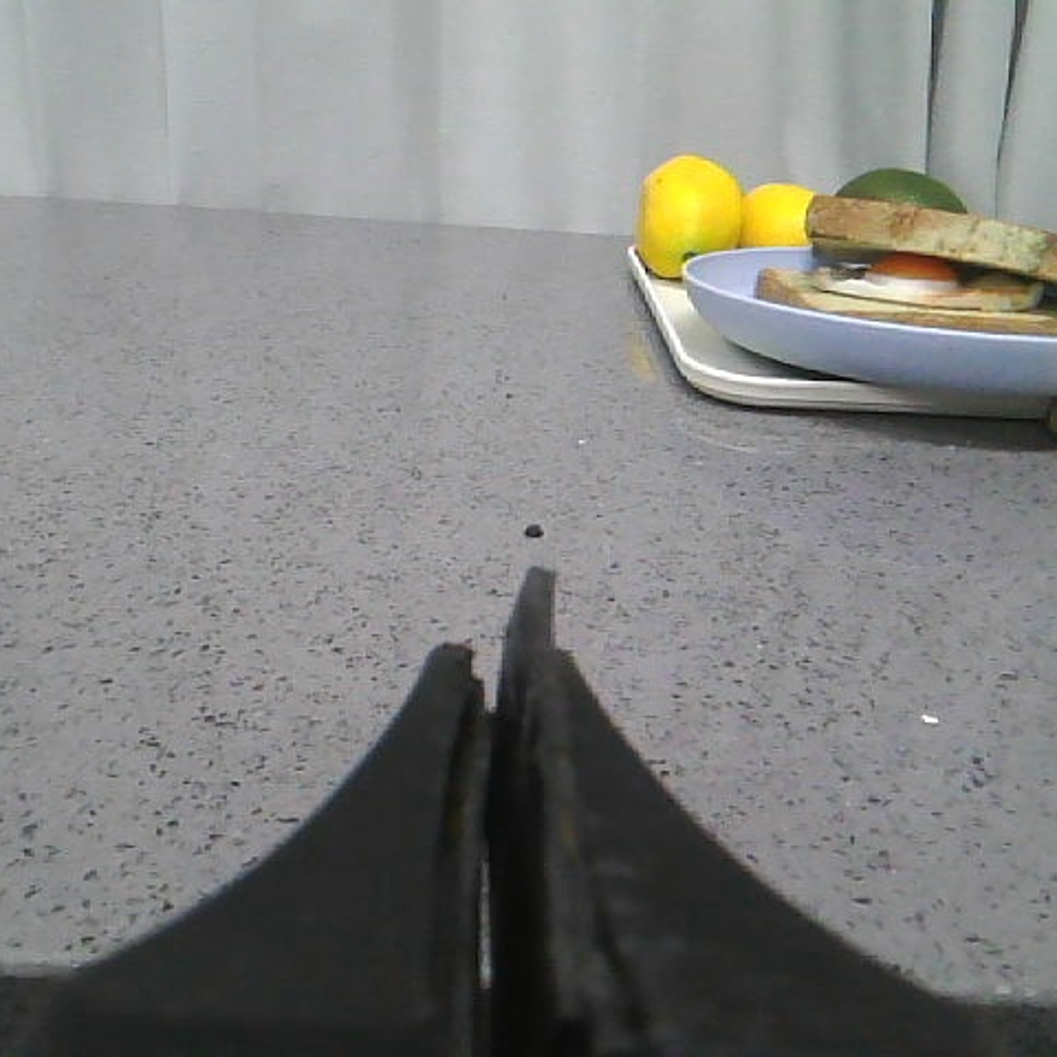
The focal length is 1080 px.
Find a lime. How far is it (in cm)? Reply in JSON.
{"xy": [917, 186], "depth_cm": 62.9}
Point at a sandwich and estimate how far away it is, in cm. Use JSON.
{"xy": [897, 263], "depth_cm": 49.6}
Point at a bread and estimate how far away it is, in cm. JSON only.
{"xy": [844, 225], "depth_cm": 48.8}
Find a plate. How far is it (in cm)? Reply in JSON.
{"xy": [796, 342], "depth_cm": 43.7}
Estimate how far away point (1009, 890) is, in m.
0.213
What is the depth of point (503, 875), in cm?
9.8
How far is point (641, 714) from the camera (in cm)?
25.6
